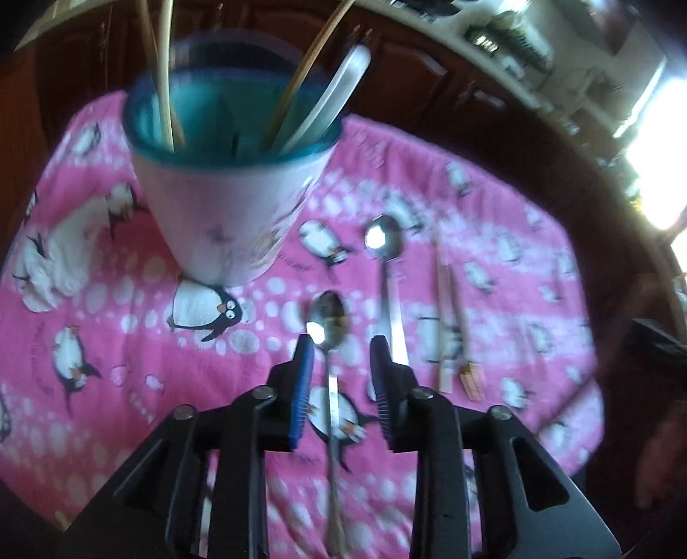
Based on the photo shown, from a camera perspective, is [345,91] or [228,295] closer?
[345,91]

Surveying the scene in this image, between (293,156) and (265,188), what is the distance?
1.8 centimetres

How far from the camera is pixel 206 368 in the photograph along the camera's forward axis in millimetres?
140

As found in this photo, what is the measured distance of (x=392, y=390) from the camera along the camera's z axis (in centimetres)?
8.2

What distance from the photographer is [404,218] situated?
0.28 meters

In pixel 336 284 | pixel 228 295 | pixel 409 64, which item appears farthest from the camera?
pixel 409 64

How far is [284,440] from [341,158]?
0.27 meters

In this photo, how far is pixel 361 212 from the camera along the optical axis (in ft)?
0.86

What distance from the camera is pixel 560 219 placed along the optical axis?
695 mm

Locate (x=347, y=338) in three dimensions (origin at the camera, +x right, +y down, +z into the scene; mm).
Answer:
(6, 41, 187)

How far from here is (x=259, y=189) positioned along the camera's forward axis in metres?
0.10

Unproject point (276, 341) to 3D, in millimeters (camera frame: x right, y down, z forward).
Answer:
(-41, 39, 167)

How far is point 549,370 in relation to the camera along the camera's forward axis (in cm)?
24.7

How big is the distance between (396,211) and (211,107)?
0.703ft

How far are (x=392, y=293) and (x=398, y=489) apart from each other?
0.16 meters

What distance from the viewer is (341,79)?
4.03 inches

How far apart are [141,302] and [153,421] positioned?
0.08 metres

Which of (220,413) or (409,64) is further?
(409,64)

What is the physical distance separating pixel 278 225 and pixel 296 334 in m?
0.07

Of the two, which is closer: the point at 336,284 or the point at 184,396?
the point at 184,396

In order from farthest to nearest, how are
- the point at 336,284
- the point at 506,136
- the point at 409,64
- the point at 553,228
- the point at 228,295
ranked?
the point at 506,136 > the point at 409,64 > the point at 553,228 > the point at 336,284 > the point at 228,295

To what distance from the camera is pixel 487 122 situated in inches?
31.41

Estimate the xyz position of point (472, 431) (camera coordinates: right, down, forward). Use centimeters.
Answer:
(4.1, 4.6, 6.4)
